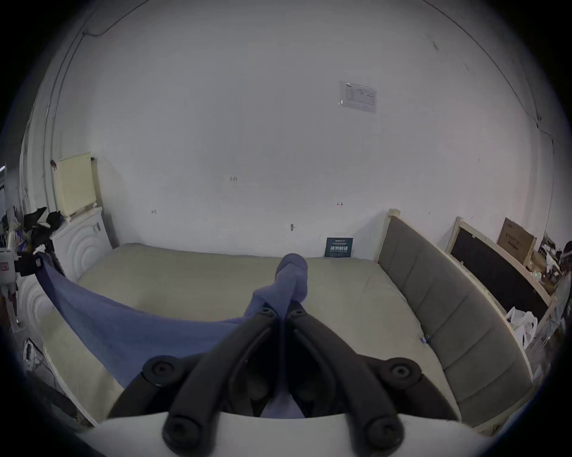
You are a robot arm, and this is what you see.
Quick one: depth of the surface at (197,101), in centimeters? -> 68.7 cm
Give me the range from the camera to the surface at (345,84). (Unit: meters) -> 0.658 m
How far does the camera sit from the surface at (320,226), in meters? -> 1.004 m
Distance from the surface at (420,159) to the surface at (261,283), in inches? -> 48.2 in
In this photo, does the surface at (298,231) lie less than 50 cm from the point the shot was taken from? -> No
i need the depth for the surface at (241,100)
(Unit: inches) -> 27.8 in
